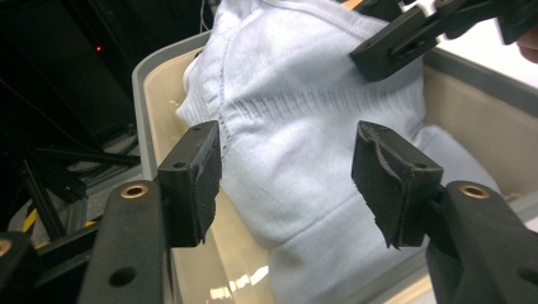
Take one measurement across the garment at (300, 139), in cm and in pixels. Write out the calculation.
Physical size: about 15.1 cm
Edge pixels: (224, 185), (421, 68)
Size in the image = sqrt((421 - 224)^2 + (185 - 68)^2) = 229 px
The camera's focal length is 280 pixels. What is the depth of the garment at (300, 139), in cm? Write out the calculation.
Depth = focal length * physical size / size in the image = 280 * 15.1 / 229 = 18.5 cm
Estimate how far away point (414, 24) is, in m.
0.140
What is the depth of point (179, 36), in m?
1.729
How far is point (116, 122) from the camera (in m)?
1.365
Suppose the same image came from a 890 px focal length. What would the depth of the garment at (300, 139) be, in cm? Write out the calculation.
Depth = focal length * physical size / size in the image = 890 * 15.1 / 229 = 58.7 cm
